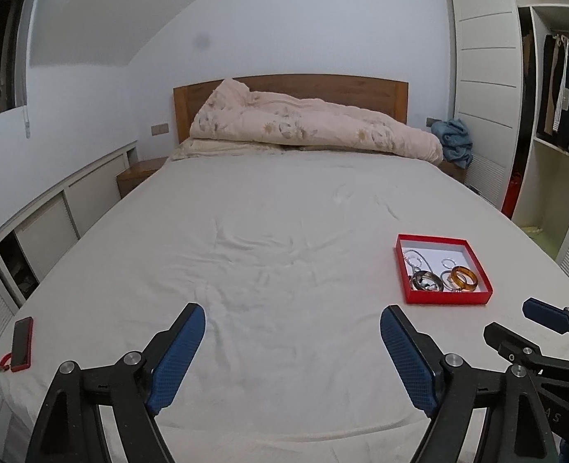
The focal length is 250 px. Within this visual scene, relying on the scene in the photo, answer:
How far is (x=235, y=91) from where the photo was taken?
1574 millimetres

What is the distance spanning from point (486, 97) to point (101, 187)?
2874 millimetres

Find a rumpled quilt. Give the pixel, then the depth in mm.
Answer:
(308,122), 1419 mm

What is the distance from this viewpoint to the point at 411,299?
1.424 ft

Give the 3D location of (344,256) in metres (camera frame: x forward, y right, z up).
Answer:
(0.587, 0.142, -0.058)

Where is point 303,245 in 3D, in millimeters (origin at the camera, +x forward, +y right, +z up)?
(628, 48, -36)

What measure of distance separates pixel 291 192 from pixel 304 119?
2.443ft

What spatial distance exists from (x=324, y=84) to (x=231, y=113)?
0.722 metres

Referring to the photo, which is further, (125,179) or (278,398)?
(125,179)

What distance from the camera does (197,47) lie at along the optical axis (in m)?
1.484

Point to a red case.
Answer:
(22, 343)

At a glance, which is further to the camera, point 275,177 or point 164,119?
point 164,119

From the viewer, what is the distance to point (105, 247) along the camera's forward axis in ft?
2.150

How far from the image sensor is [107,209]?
5.115 ft

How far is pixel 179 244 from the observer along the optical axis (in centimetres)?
66.1

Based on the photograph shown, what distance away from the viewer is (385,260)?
562 millimetres

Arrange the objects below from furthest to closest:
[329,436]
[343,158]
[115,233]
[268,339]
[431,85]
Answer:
1. [431,85]
2. [343,158]
3. [115,233]
4. [268,339]
5. [329,436]

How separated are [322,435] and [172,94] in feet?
7.176

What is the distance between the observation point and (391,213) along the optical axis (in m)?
0.773
